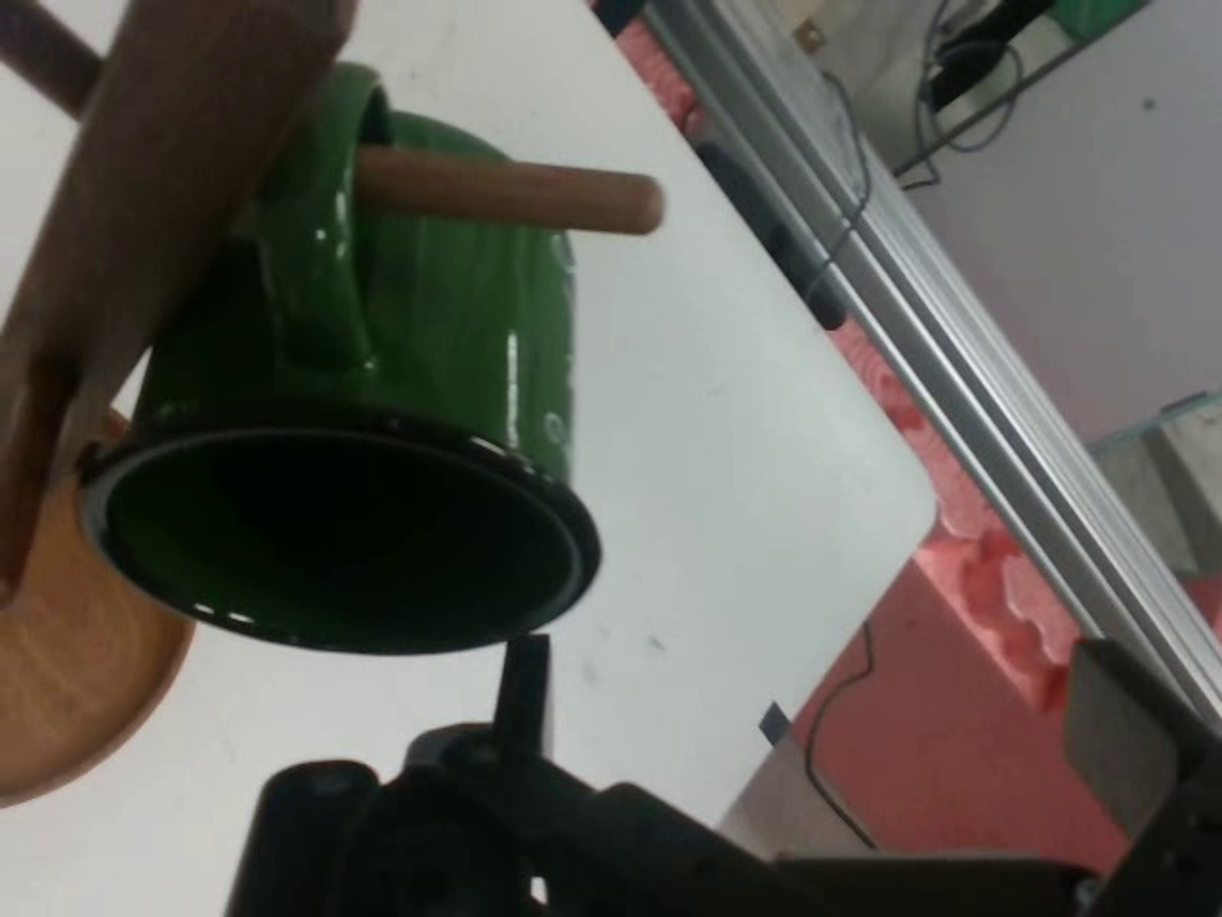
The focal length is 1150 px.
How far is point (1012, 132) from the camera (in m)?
0.964
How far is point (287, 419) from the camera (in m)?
0.182
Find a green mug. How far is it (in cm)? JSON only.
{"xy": [337, 476], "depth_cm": 26.4}
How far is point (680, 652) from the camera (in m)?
0.536
